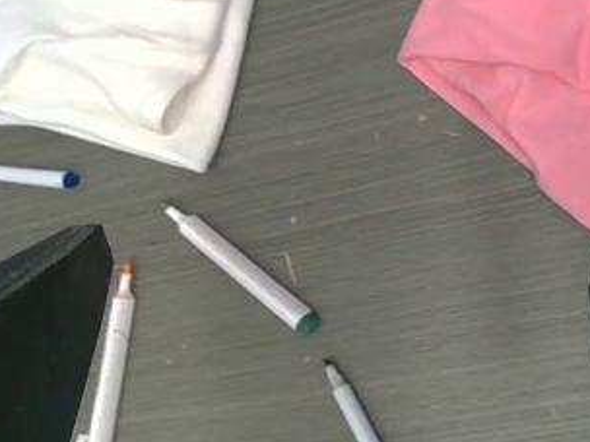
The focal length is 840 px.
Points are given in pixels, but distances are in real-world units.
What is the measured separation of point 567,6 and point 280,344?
0.735 feet

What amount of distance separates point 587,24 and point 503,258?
12.1 cm

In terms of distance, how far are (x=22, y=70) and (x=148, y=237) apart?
0.400 ft

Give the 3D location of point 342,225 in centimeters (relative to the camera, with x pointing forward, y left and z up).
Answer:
(44.1, -2.6, -0.2)

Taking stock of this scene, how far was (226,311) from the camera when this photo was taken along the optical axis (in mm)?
461

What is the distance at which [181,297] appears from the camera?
0.470 metres

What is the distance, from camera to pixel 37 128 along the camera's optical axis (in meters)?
0.511

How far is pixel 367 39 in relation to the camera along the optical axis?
443 mm

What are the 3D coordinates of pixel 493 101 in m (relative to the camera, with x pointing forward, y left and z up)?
(0.401, -0.098, 0.058)

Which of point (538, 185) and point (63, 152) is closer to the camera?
point (538, 185)

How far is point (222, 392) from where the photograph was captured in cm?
45.8

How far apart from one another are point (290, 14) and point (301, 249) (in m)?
0.130

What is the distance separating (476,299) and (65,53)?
0.852 feet

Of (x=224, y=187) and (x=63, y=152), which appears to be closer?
(x=224, y=187)

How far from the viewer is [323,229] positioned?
0.445 metres

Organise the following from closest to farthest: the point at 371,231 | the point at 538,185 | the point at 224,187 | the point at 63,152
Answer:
the point at 538,185 < the point at 371,231 < the point at 224,187 < the point at 63,152

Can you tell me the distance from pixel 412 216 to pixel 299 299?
0.242 feet

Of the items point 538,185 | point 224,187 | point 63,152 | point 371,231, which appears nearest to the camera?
point 538,185

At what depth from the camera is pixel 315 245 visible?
446 millimetres

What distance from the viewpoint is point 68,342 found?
137 mm

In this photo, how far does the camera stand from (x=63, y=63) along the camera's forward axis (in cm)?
47.3

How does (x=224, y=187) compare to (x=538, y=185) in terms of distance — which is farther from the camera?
(x=224, y=187)

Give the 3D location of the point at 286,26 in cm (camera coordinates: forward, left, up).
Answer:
(46.0, 0.4, 10.8)
